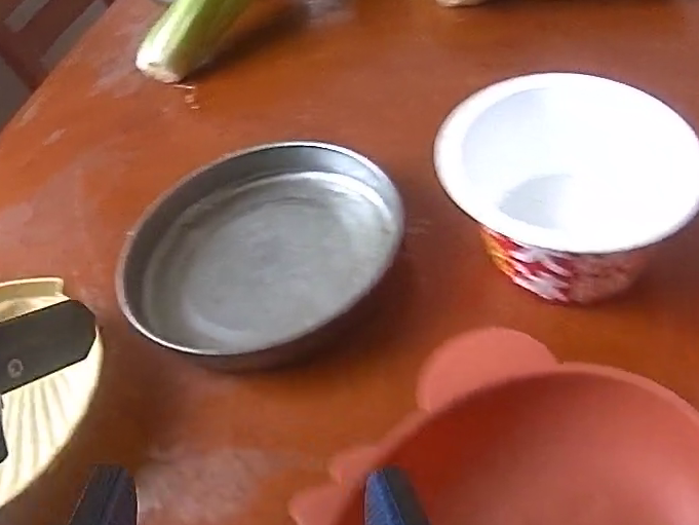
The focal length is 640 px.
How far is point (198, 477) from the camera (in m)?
0.248
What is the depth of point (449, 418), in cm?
20.0
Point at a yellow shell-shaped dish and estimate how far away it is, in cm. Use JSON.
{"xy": [42, 413], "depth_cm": 28.7}
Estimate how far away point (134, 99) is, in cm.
47.4
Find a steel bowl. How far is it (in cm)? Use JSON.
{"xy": [265, 251], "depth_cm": 31.3}
